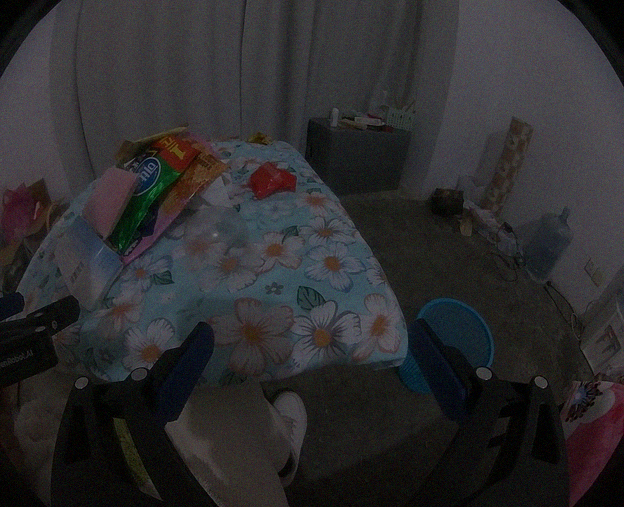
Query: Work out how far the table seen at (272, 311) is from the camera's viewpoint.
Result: The depth is 192 mm.
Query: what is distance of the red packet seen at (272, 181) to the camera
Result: 317 mm, roughly.
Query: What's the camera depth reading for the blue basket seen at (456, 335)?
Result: Around 587 mm.
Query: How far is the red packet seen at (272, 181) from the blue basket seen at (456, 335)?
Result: Just about 652 mm.
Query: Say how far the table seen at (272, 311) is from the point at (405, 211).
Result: Looks like 1278 mm.
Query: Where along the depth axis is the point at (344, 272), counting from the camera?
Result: Its depth is about 236 mm.
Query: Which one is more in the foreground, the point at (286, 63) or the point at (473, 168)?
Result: The point at (286, 63), I think.
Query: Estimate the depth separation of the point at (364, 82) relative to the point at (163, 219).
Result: 944 mm more distance.
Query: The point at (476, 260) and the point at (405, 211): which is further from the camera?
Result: the point at (405, 211)
